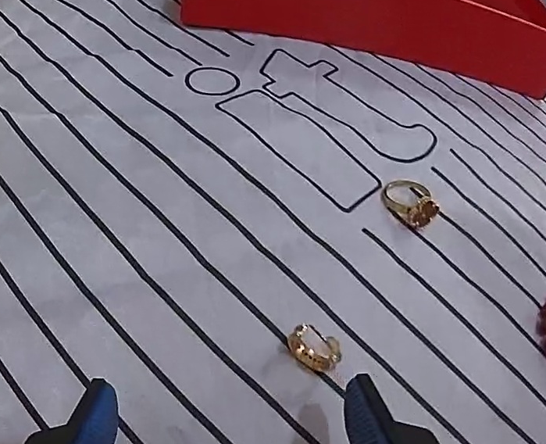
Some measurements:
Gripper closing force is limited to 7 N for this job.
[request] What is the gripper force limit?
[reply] The gripper closing force is limited to 7 N.
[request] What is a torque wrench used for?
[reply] A torque wrench is used to tighten bolts or nuts to a specific torque.
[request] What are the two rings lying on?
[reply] A white cloth with black lines
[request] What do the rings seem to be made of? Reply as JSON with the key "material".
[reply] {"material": "gold-colored metal"}
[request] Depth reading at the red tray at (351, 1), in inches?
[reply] 9.3 inches.
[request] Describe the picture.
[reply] Two gold-colored rings lie on a white surface with black stripes and outlined letters, with a red object at the top and dark blue gripper tips at the bottom.
